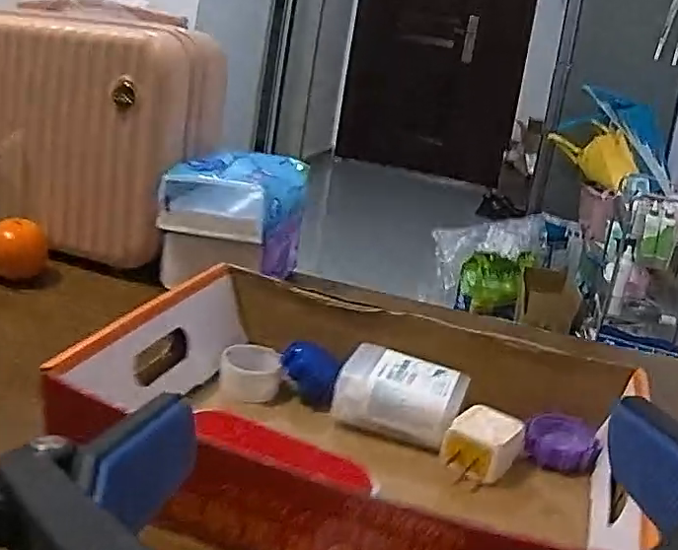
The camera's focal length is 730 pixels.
Can you see whether point (469, 501) or point (579, 163) is farther from the camera?
point (579, 163)
Quick one: point (559, 255) or point (402, 534), which is farther out from the camera?
point (559, 255)
Not the pixel distance, the real one: how far is point (402, 534) from point (331, 188)? I need it in feet. A rough figure will do.
13
In this picture, how far from the camera is point (331, 188)? I need it in feet. A rough figure will do.
14
How far into the scene is point (458, 262), counting from the camera? I need it in feet. A rough figure will do.
9
Is distance camera to point (385, 461) smaller than 3ft? Return a boolean.
true
So how far is point (579, 163) from point (469, 501)? I need it in feet. A rough figure will do.
8
Estimate, in the real 3D scene, the distance from point (385, 461) to point (559, 255). I need it in feet. A rough figure will do.
8
